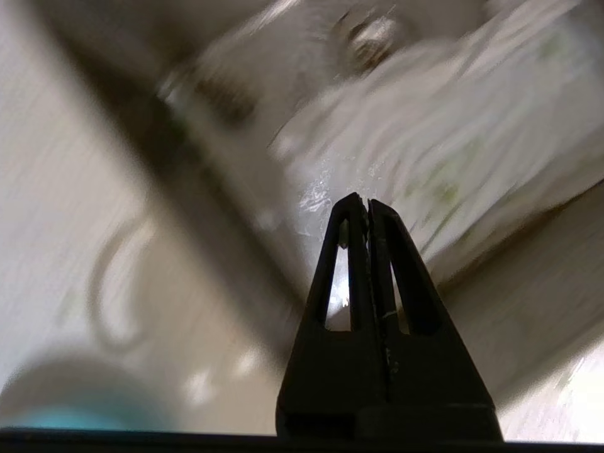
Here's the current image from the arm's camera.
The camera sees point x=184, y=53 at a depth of 18.1 in.
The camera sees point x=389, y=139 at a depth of 18.0 in.
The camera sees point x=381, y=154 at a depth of 18.0 in.
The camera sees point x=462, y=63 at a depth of 18.2 in.
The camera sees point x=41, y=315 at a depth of 9.5 in.
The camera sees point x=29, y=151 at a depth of 9.5 in.
